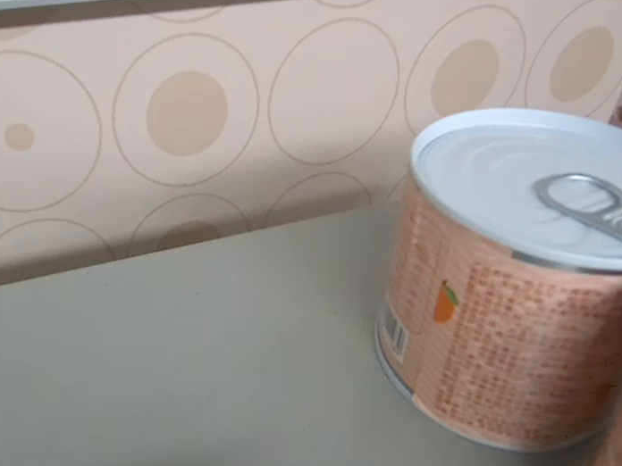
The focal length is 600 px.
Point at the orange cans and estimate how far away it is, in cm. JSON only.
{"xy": [524, 322], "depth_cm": 14.5}
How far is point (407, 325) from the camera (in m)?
0.175
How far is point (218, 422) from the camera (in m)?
0.175
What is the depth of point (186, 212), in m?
0.460
